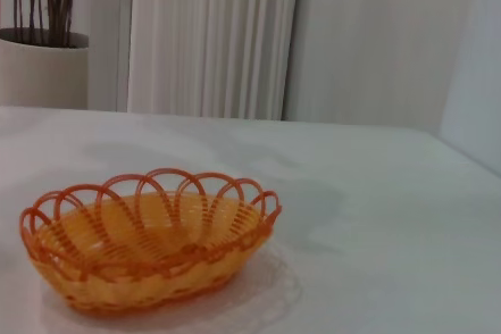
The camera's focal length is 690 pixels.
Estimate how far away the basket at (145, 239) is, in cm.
43.7
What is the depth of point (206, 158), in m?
0.677
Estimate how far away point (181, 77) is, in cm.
173.4
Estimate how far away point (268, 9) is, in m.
1.700
